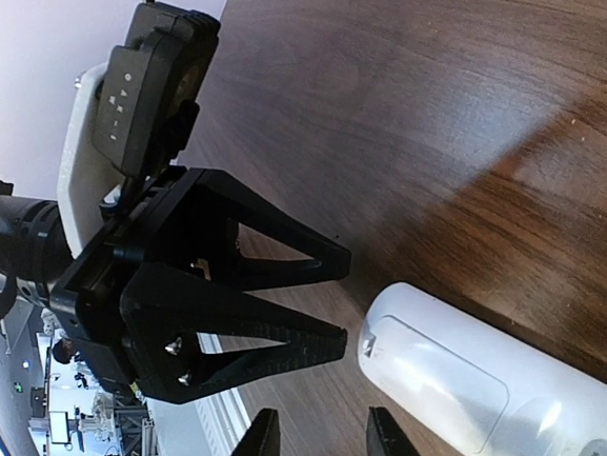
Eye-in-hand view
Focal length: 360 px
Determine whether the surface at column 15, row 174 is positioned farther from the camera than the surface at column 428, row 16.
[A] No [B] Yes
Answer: B
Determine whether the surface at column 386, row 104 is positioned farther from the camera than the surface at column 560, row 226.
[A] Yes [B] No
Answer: A
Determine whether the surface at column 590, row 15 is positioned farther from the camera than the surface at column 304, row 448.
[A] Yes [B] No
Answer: B
